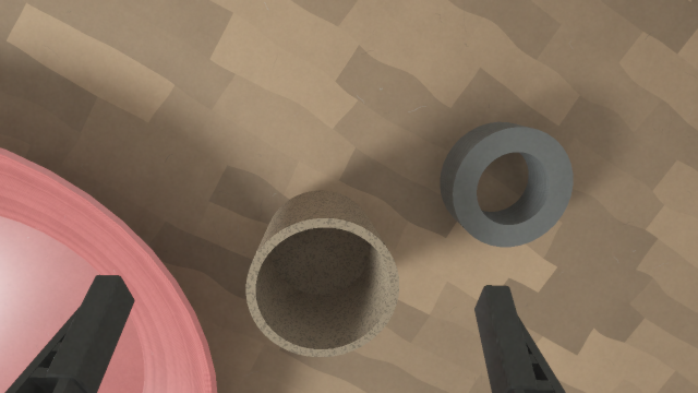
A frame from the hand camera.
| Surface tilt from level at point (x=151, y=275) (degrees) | 37 degrees |
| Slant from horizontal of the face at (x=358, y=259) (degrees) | 0 degrees |
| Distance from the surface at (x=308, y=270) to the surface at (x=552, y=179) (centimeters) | 11.3 cm |
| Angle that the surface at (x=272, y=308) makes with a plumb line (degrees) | 3 degrees |
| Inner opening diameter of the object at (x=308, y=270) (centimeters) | 4.9 cm |
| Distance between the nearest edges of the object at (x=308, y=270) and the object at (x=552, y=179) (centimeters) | 3.4 cm |
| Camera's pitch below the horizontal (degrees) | 73 degrees |
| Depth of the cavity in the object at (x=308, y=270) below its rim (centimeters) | 3.9 cm |
